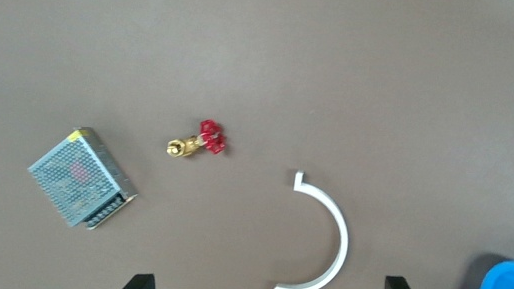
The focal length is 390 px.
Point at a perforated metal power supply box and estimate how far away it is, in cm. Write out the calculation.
Location: (78, 175)
Opposite edges: (57, 145), (108, 216)
Span in pixels = √((108 − 57)² + (216 − 145)²) = 87 px
True span ≈ 12.9 cm
Distance from the camera = focal length × true span ÷ span in pixels = 390 × 12.9 ÷ 87 = 57.8 cm
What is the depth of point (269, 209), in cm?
58.5
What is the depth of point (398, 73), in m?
0.56
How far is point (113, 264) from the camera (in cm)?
61.1
